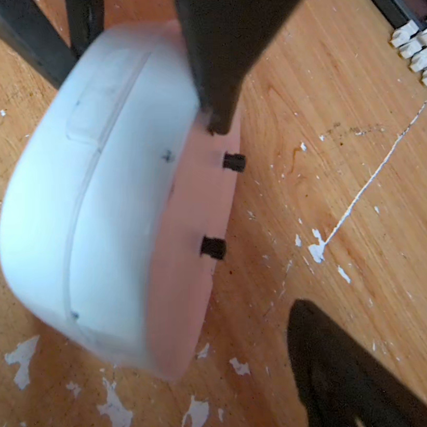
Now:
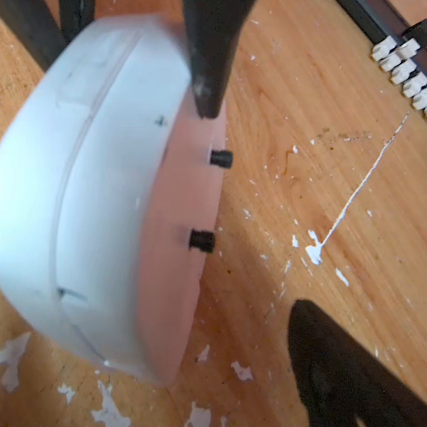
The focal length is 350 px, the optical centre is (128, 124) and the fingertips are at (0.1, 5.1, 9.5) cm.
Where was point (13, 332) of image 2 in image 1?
[23, 334]
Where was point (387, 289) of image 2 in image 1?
[389, 284]
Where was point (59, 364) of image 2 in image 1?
[67, 364]
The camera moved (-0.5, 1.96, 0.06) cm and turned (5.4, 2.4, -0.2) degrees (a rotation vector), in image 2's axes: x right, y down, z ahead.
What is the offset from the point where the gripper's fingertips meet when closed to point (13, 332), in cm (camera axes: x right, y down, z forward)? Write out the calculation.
Same point in image 1: (23, 334)
Lens distortion: small
Without the rotation = (23, 334) rotated by (-5.4, -2.4, 0.2) degrees = (-2, 385)
Disparity in y = 385 - 332 = 53 px
Pixels from centre = 385 - 124 = 261 px
Depth = (focal length · move down - pixels from centre · move ahead) / disparity = (350 · 1.96 - 261 · 0.06) / 53 = (686 - 15.66) / 53 = 670.34 / 53 = 12.6 cm
Right of the camera ≈ -4.1 cm
Down from the camera ≈ 7.0 cm
Offset = (right, down, depth) - fingertips = (-4.1, 7.0, 12.6) - (0.1, 5.1, 9.5) = (-4.2, 1.9, 3.1) cm
If I closed now, would that point be between the fingertips? no
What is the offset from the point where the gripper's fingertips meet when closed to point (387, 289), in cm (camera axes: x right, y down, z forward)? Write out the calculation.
Same point in image 1: (389, 284)
Lens distortion: small
Without the rotation = (389, 284) rotated by (-5.4, -2.4, 0.2) degrees = (378, 321)
Disparity in y = 321 - 289 = 32 px
Pixels from centre = 321 - 124 = 197 px
Depth = (focal length · move down - pixels from centre · move ahead) / disparity = (350 · 1.96 - 197 · 0.06) / 32 = (686 - 11.82) / 32 = 674.18 / 32 = 21.1 cm
Right of the camera ≈ 15.7 cm
Down from the camera ≈ 9.3 cm
Offset = (right, down, depth) - fingertips = (15.7, 9.3, 21.1) - (0.1, 5.1, 9.5) = (15.6, 4.2, 11.6) cm
If I closed now, would that point be between the fingertips? no
